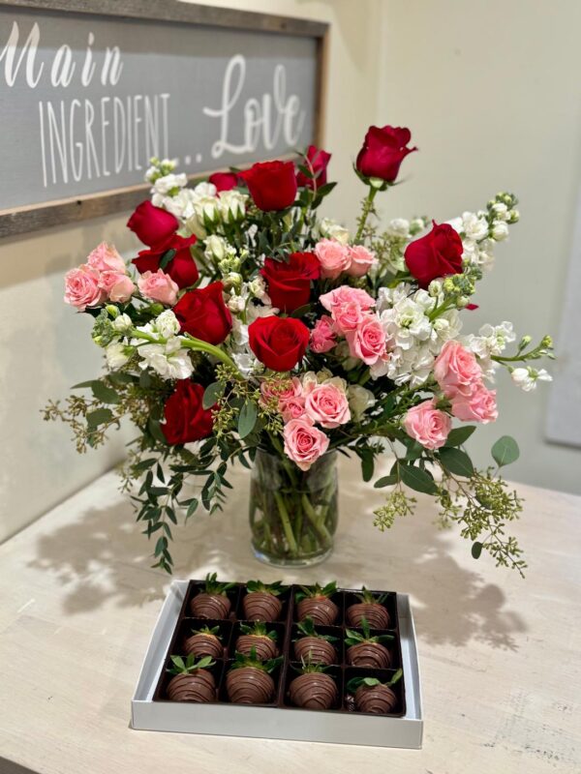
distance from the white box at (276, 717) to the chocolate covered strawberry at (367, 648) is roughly 4 inches
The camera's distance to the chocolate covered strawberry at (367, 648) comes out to 44 inches.
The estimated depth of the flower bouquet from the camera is 44 inches.
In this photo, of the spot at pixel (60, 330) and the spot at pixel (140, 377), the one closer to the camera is the spot at pixel (140, 377).
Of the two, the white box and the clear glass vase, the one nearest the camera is the white box.
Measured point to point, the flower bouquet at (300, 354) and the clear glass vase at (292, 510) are 9 inches apart.
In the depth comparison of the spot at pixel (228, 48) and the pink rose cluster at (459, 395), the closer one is the pink rose cluster at (459, 395).
